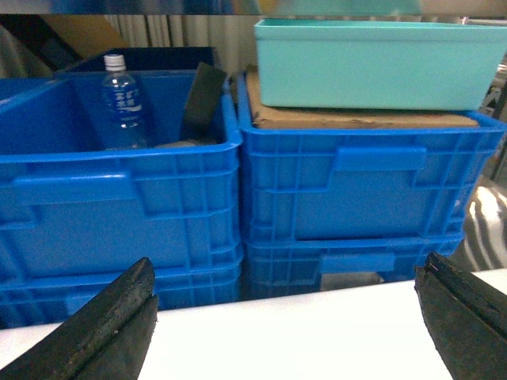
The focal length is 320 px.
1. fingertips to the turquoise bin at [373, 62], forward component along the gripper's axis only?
34.9 centimeters.
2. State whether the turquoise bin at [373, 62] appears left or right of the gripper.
Right.
